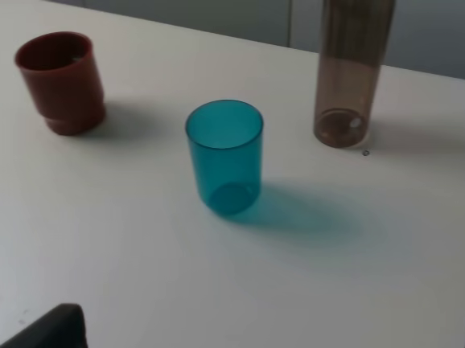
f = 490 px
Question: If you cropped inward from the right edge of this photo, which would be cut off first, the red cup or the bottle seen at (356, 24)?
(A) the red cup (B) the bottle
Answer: B

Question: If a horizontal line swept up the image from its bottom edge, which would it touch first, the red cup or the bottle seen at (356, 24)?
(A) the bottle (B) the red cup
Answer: B

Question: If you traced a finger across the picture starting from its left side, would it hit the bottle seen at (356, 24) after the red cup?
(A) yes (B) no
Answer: A

